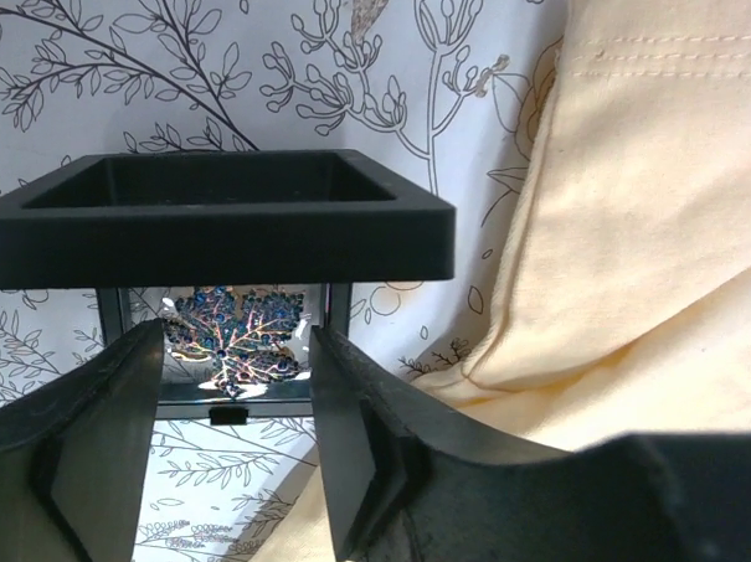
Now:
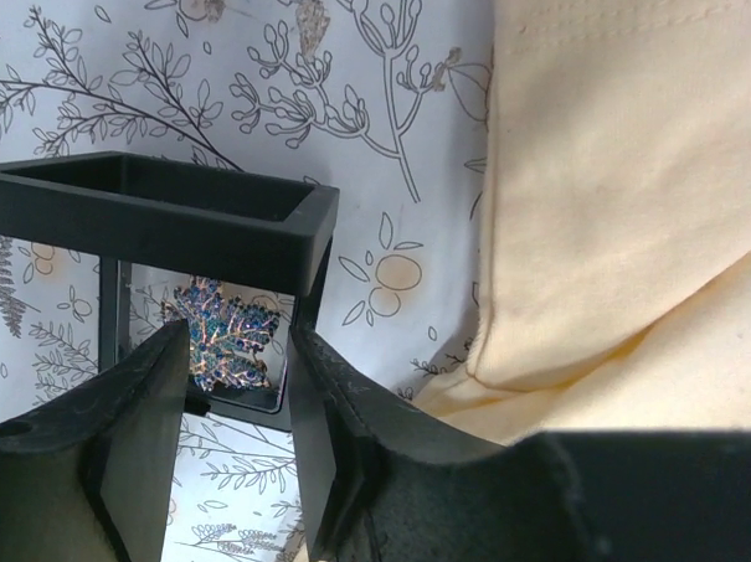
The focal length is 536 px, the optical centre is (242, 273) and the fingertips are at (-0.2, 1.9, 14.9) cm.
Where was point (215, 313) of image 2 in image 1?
[229, 314]
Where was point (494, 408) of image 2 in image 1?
[489, 408]
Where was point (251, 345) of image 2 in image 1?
[276, 336]
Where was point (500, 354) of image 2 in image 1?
[503, 358]
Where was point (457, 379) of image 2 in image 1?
[453, 379]
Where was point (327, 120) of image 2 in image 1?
[363, 110]
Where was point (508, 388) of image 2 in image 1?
[498, 389]
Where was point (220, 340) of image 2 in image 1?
[240, 340]
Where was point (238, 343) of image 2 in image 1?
[262, 337]
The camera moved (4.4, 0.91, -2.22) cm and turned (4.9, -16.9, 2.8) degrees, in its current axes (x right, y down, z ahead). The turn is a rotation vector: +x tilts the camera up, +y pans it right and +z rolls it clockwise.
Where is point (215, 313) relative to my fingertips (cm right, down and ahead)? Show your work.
Match in image 1: (229, 314)
Lens distortion: small
With the camera's turn undone = (229, 314) rotated by (-4.9, 16.9, -2.8) degrees = (395, 360)
Disparity in x = 395 - 215 = 180 px
Pixels from centre = 395 - 242 = 153 px
Depth = (focal length * move right - pixels from centre * move ahead) / disparity = (536 * 4.4 - 153 * (-2.22)) / 180 = (2358.4 - (-339.66)) / 180 = 2698.06 / 180 = 15.0 cm
Right of the camera = (x - centre x) * depth / focal length = (215 - 242) * 15.0 / 536 = -0.8 cm
Down from the camera = (y - centre y) * depth / focal length = (313 - 273) * 15.0 / 536 = 1.1 cm
Offset = (right, down, depth) - fingertips = (-0.8, 1.1, 15.0) - (-0.2, 1.9, 14.9) = (-0.6, -0.8, 0.1) cm
Is that point where the fingertips would close? maybe
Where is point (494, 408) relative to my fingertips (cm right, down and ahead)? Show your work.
Match in image 1: (489, 408)
Lens distortion: small
With the camera's turn undone = (489, 408) rotated by (-4.9, 16.9, -2.8) degrees = (741, 474)
Disparity in x = 741 - 494 = 247 px
Pixels from centre = 741 - 242 = 499 px
Depth = (focal length * move right - pixels from centre * move ahead) / disparity = (536 * 4.4 - 499 * (-2.22)) / 247 = (2358.4 - (-1107.78)) / 247 = 3466.18 / 247 = 14.0 cm
Right of the camera = (x - centre x) * depth / focal length = (494 - 242) * 14.0 / 536 = 6.6 cm
Down from the camera = (y - centre y) * depth / focal length = (408 - 273) * 14.0 / 536 = 3.5 cm
Offset = (right, down, depth) - fingertips = (6.6, 3.5, 14.0) - (-0.2, 1.9, 14.9) = (6.8, 1.6, -0.9) cm
Is that point where the fingertips would close? no
